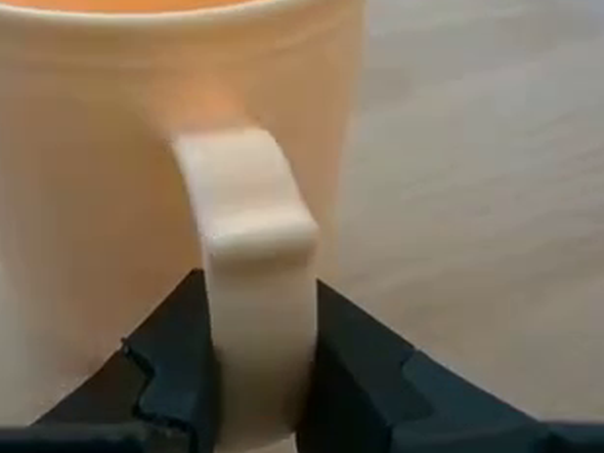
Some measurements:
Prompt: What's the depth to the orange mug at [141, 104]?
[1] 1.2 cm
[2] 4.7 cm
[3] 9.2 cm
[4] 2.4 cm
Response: 3

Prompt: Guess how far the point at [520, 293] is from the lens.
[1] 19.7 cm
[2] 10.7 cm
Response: 1

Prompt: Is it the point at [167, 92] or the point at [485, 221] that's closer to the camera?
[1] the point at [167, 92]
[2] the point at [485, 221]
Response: 1

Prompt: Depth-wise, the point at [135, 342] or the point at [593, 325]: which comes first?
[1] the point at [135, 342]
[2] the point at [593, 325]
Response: 1

